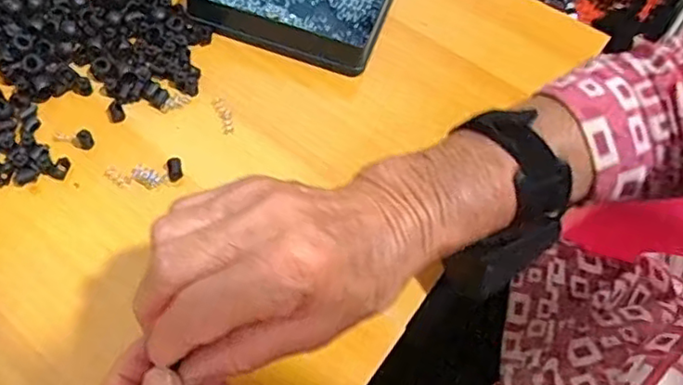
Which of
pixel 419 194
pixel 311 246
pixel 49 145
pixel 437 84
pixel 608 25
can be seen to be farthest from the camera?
pixel 608 25

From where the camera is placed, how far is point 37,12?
0.434 metres

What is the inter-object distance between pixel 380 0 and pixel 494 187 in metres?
0.234

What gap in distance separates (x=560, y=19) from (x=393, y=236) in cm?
31.9

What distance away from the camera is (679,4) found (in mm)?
905

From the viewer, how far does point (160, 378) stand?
264 millimetres

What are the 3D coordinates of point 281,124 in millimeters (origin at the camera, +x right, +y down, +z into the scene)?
(-44, -49, 434)

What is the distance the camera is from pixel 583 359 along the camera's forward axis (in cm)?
38.2

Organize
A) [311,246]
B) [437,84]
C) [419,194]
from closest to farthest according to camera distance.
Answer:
[311,246]
[419,194]
[437,84]

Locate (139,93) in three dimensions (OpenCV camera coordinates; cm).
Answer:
(-14.6, -7.1, 42.1)

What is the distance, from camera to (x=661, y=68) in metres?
0.341

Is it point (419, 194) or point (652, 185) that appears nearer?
point (419, 194)

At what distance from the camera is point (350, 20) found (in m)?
0.479

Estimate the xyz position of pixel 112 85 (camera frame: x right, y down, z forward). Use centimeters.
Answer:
(-16.5, -7.6, 41.5)

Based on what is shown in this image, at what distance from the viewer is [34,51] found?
0.416 metres

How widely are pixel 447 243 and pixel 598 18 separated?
65.7cm

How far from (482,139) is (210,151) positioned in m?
0.181

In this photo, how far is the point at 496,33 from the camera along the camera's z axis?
0.500 meters

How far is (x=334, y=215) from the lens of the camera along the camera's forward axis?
26.8cm

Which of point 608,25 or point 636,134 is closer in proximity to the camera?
point 636,134

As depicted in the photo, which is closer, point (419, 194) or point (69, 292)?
point (419, 194)

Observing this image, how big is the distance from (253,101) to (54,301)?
0.628ft

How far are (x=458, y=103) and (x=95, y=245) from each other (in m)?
0.273
